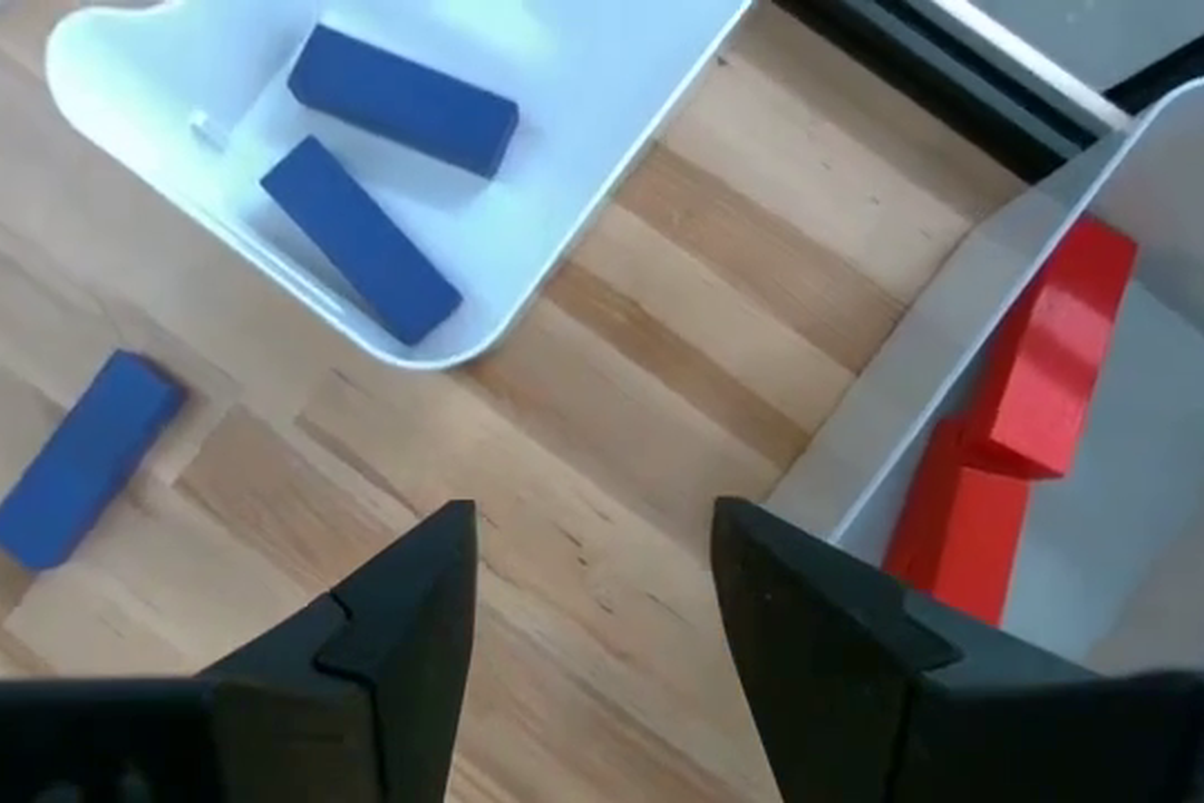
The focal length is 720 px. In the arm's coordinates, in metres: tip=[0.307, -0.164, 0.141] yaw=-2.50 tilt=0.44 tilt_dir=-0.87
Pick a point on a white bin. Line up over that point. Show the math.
White bin: pixel (1124, 578)
Where the gripper would land: (576, 490)
Error right in the picture: about 0.199 m
Error up in the picture: about -0.030 m
Picture right, in the arm's axes = (cos(yaw), sin(yaw)) = (cos(-2.50), sin(-2.50)) = (-0.801, -0.598)
Picture up, in the arm's axes = (-sin(yaw), cos(yaw)) = (0.598, -0.801)
Move = error right * picture right + error up * picture up = 0.199 * (-0.801, -0.598) + (-0.030) * (0.598, -0.801) = (-0.177, -0.095) m
Target = tip + move = (0.307, -0.164) + (-0.177, -0.095) = (0.130, -0.259) m
Distance to move = sqrt((-0.177)^2 + (-0.095)^2) = 0.201 m
Lined up to begin with (within 0.02 m)? 0.201 >= 0.02, so no
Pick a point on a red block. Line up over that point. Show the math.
Red block: pixel (1053, 333)
Where the gripper would land: (576, 490)
Error right in the picture: about 0.157 m
Error up in the picture: about 0.054 m
Picture right, in the arm's axes = (cos(yaw), sin(yaw)) = (cos(-2.50), sin(-2.50)) = (-0.801, -0.598)
Picture up, in the arm's axes = (-sin(yaw), cos(yaw)) = (0.598, -0.801)
Move = error right * picture right + error up * picture up = 0.157 * (-0.801, -0.598) + 0.054 * (0.598, -0.801) = (-0.093, -0.137) m
Target = tip + move = (0.307, -0.164) + (-0.093, -0.137) = (0.214, -0.301) m
Distance to move = sqrt((-0.093)^2 + (-0.137)^2) = 0.166 m
Lined up to begin with (within 0.02 m)? 0.166 >= 0.02, so no
